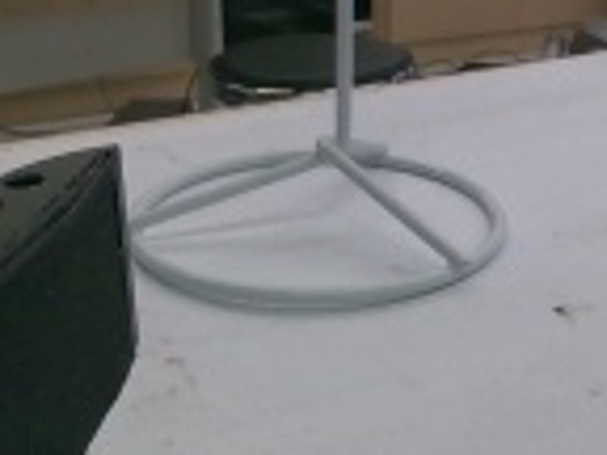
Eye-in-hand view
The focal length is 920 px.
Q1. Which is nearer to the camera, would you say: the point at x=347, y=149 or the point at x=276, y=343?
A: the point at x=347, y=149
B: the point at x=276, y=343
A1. B

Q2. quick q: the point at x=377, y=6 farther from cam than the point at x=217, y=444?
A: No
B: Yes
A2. B

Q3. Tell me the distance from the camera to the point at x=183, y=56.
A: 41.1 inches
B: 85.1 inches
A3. B

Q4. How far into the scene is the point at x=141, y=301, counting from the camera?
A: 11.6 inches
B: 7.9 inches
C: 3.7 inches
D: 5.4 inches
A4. A

